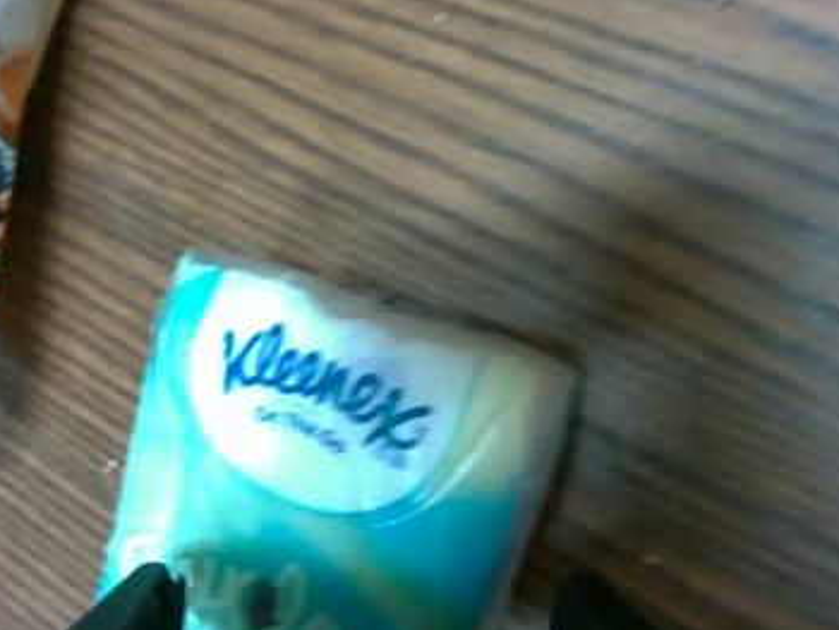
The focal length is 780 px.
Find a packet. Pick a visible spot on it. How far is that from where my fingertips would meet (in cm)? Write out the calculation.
Where the fingertips would meet: at (386, 610), depth ≈ 9.5 cm
Packet: at (351, 425), depth ≈ 9.6 cm
Ahead = object depth − fingertip depth = 9.6 − 9.5 = 0.1 cm
Right of the fingertips ≈ -0.4 cm
Down from the fingertips ≈ -2.3 cm
Distance = √(ahead² + right² + down²) = √(0.1² + (-0.4)² + (-2.3)²) = 2.3 cm
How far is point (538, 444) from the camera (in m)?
0.10
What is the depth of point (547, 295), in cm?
11.0
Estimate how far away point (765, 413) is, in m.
0.10
